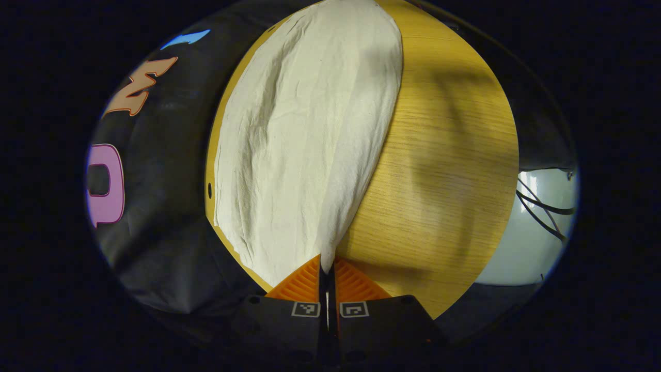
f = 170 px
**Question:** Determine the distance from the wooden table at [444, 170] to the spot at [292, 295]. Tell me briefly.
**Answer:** My estimate is 127 mm.

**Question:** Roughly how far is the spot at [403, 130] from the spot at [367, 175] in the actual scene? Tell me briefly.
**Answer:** Best guess: 44 mm.

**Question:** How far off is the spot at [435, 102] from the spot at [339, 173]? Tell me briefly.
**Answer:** That's roughly 94 mm.

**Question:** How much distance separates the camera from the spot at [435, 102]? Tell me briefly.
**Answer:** Approximately 81 mm.

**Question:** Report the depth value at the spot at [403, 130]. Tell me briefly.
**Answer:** Close to 99 mm.

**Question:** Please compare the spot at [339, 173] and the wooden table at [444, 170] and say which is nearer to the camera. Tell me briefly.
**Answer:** Going with the wooden table at [444, 170].

